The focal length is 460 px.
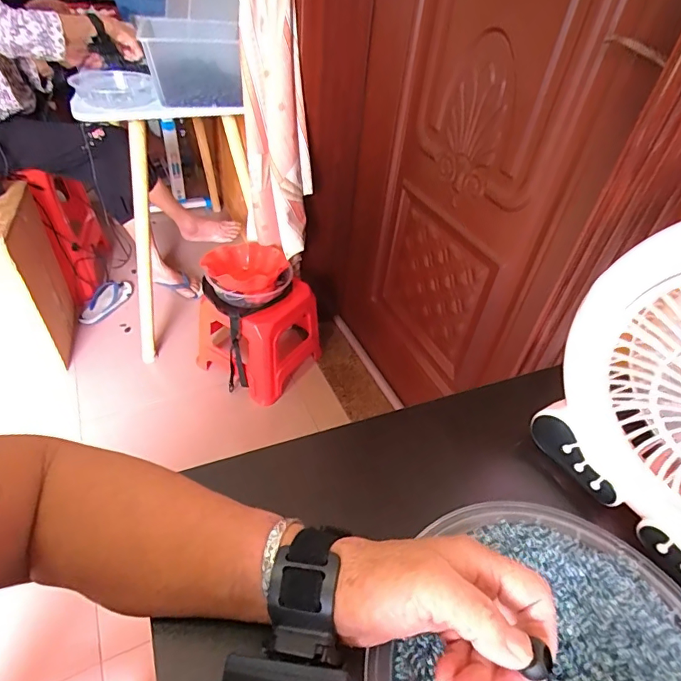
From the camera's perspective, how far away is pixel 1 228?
116.3 cm

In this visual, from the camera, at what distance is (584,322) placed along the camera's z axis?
0.37 m

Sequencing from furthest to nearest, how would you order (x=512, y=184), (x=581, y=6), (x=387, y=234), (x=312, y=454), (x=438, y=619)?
(x=387, y=234) > (x=512, y=184) > (x=581, y=6) > (x=312, y=454) > (x=438, y=619)

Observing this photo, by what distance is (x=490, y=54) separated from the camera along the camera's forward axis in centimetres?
77.6

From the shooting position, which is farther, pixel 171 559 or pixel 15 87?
pixel 15 87

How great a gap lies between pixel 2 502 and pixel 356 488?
0.26m

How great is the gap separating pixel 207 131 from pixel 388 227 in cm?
114.7

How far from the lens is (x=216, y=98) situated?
3.638 ft

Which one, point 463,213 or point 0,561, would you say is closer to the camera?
point 0,561

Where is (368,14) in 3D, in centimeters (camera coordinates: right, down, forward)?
(6.4, -74.5, 104.3)

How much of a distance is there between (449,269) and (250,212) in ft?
2.17

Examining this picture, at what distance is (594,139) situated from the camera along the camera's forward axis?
0.67 metres

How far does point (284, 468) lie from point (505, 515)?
0.18m

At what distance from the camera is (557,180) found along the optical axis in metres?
0.73

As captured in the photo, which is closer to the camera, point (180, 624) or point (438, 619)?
point (438, 619)

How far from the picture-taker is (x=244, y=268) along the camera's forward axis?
1359mm

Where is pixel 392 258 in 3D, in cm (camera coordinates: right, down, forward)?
(14.6, -22.8, 127.3)

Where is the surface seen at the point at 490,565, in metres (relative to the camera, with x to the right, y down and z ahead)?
(0.078, 0.117, 0.237)

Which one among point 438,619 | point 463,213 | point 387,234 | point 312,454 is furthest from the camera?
point 387,234

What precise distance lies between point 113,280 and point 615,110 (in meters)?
1.64

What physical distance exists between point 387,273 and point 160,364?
79.3cm

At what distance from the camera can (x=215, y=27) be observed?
1165 millimetres

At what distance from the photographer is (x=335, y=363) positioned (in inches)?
59.59
